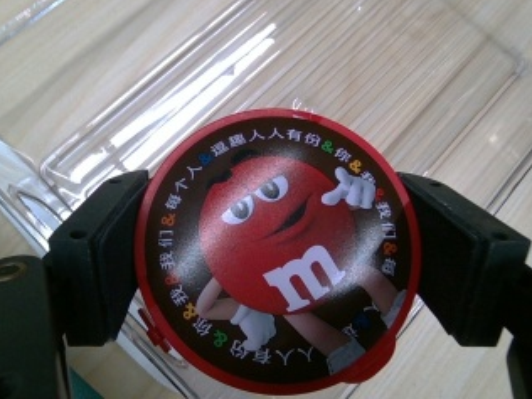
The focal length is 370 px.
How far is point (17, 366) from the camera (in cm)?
4.8
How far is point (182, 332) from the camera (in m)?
0.067
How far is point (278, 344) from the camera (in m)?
0.067
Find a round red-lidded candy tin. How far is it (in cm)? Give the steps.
Position in the image: (278, 250)
Edges: (137, 251), (420, 251)
Size in pixels = 420 - 137 = 283 px
Actual size ≈ 5.6 cm
Distance from the camera = focal length × actual size / size in pixels = 370 × 5.6 / 283 = 7.3 cm
